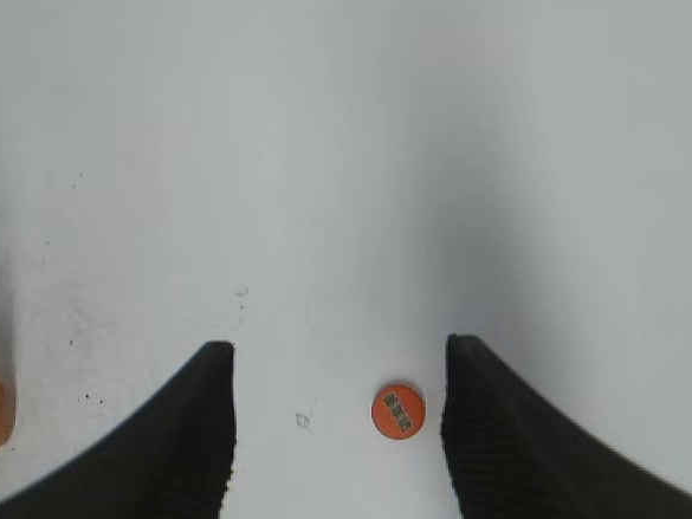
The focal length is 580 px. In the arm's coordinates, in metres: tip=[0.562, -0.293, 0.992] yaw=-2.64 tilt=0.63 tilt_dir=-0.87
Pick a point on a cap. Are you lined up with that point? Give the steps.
Cap: at (398, 409)
Where the gripper would land if it went straight down: (386, 376)
Gap right in the picture: about 0.005 m
Gap up in the picture: about -0.018 m
Picture right, in the arm's axes = (cos(yaw), sin(yaw)) = (cos(-2.64), sin(-2.64)) = (-0.877, -0.481)
Picture up, in the arm's axes = (-sin(yaw), cos(yaw)) = (0.481, -0.877)
Move = gap right * picture right + gap up * picture up = 0.005 * (-0.877, -0.481) + (-0.018) * (0.481, -0.877) = (-0.013, 0.013) m
Target = tip + move = (0.562, -0.293) + (-0.013, 0.013) = (0.549, -0.280) m
Distance to move = sqrt((-0.013)^2 + 0.013^2) = 0.018 m
Lined up (within 0.02 m)? 0.018 < 0.02, so yes
